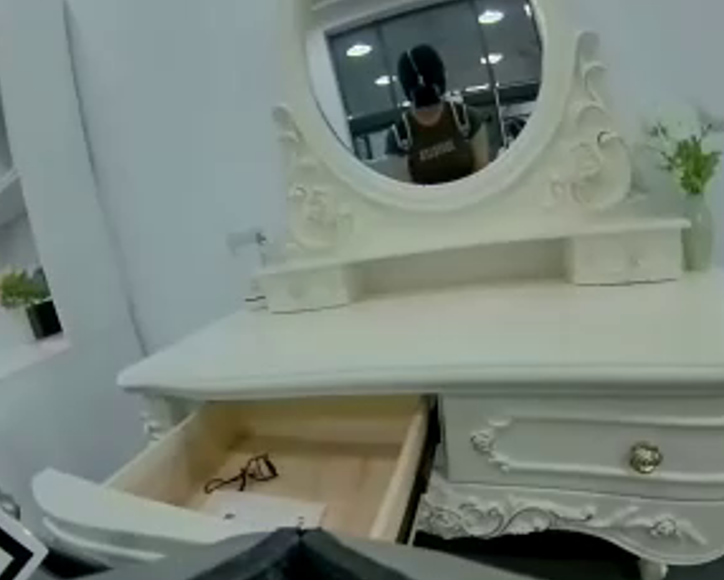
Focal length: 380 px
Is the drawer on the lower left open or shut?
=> The lower left drawer is pulled open.
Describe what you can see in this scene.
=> A cream-white vanity table with carved decoration stands against a pale wall, and its round-edged mirror reflects a person in dark clothing. One drawer is pulled out, showing a dark metal item that looks like an eyelash curler and a flat white item. There are white flowers in a vase on the right and a small potted plant on the left.
For this image, determine the depth of the surface at column 115, row 386. (Unit: inches)
=> Roughly 38.5 in.
Depth to the surface at column 575, row 206, please. (Unit: inches)
=> Its depth is about 25.4 in.
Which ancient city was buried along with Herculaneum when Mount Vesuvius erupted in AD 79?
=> Pompeii was buried along with Herculaneum in that eruption.
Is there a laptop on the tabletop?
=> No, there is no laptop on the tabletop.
Estimate the distance that separates the surface at column 575, row 206 and the open drawer at column 249, row 464. (Unit: inches)
=> About 26.7 in, straight-line.
When you look at this picture and think about how far things are from the camera, which would you say is nearer, the surface at column 393, row 49 or the open drawer at column 249, row 464?
=> It looks like the open drawer at column 249, row 464 is nearer.
